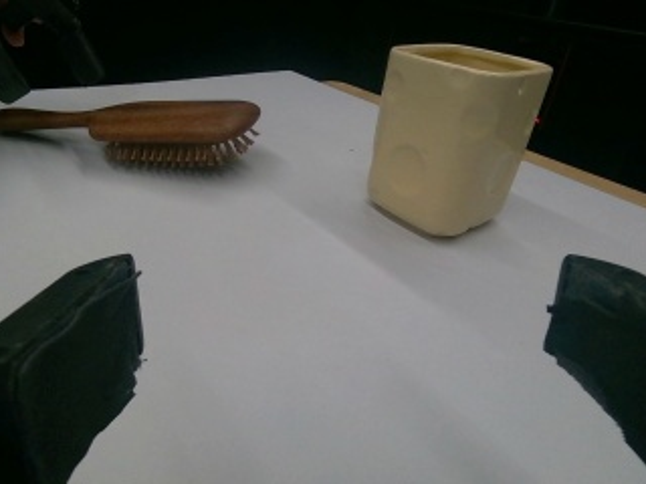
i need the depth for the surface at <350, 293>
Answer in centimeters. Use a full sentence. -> From the lens, the surface at <350, 293> is about 24.6 cm away.
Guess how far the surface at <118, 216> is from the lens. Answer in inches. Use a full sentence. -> The surface at <118, 216> is at a depth of 11.3 in.
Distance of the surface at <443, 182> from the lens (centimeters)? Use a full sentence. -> Relative to the camera, the surface at <443, 182> sits at a depth of 27.4 cm.
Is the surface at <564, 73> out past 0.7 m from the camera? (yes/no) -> Yes
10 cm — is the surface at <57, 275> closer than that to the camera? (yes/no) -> No
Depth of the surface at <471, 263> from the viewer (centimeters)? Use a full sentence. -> From the lens, the surface at <471, 263> is about 28.3 cm away.
